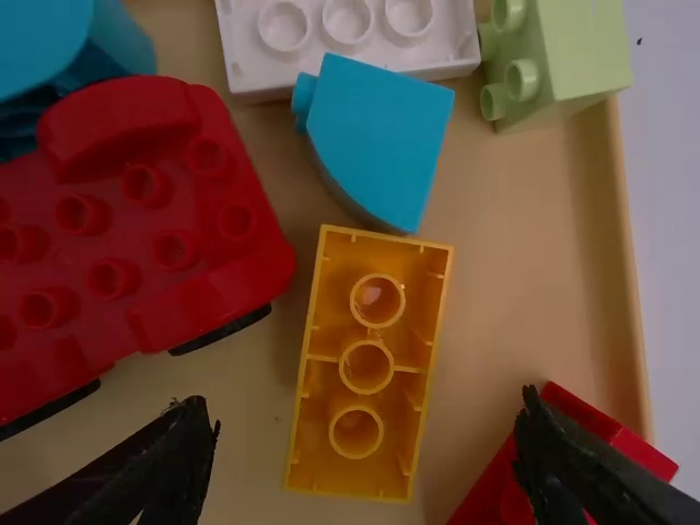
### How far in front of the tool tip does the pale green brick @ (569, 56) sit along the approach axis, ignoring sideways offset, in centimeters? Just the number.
3.8

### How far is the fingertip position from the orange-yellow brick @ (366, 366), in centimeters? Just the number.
1.7

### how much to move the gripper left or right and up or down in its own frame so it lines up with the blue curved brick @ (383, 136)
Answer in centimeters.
right 0.5, up 5.7

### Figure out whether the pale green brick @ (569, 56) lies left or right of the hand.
right

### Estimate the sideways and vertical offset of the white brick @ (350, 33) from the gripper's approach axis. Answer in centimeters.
left 0.3, up 7.9

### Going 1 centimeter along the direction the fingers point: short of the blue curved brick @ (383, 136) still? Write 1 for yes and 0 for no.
1

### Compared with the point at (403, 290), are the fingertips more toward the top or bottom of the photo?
bottom

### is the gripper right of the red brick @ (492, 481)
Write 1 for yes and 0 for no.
0

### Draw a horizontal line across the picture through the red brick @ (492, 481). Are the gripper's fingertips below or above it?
above

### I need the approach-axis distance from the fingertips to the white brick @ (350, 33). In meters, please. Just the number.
0.058

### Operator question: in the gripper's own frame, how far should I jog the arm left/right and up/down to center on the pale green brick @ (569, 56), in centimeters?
right 4.7, up 7.3

